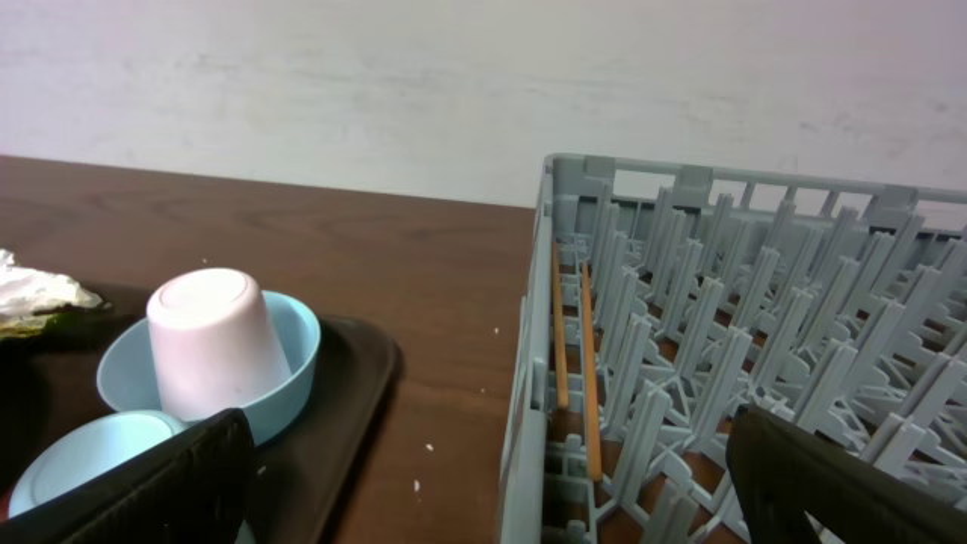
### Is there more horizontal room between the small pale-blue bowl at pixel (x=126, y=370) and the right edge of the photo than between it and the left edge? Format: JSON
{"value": "yes"}

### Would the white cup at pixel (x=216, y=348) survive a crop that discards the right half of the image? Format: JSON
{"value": "yes"}

